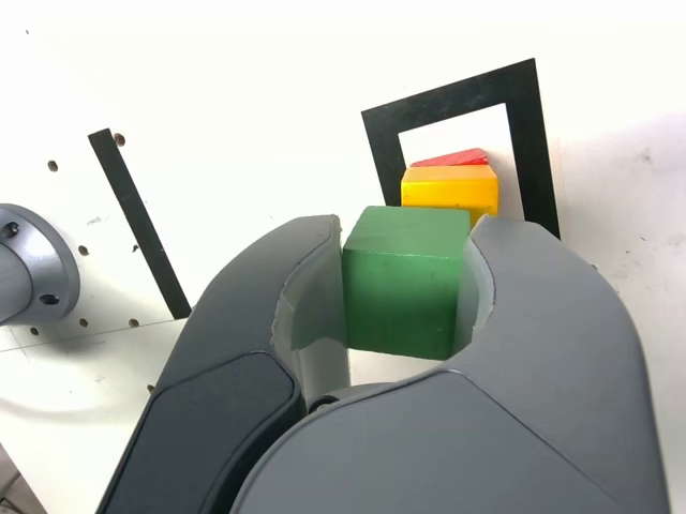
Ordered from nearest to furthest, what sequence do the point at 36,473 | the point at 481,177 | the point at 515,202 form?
the point at 481,177, the point at 515,202, the point at 36,473

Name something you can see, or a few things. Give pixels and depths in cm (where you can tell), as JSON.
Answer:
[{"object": "red cube", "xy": [456, 160]}, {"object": "yellow cube", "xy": [450, 192], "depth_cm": 17.4}, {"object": "green cube", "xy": [406, 281]}]

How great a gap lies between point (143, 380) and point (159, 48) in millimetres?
270

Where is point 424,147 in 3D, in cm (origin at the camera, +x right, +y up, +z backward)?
(5.1, 6.6, -24.8)

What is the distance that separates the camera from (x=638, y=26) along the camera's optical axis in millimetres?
207

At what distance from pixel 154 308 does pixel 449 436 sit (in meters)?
0.325

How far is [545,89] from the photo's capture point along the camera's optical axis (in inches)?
8.84

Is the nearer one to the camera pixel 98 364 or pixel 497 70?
pixel 497 70

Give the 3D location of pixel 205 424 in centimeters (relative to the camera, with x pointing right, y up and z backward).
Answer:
(-2.1, -2.6, -6.4)

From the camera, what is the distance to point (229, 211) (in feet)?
0.951

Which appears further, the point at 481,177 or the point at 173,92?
the point at 173,92

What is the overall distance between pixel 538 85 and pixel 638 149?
0.065 m

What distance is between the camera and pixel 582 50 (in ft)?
0.705

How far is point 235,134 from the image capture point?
0.885ft

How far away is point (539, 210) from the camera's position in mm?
247

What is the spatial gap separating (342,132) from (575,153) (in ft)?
0.438

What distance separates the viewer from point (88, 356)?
370 millimetres

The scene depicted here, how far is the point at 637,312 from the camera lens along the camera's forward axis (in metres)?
0.257
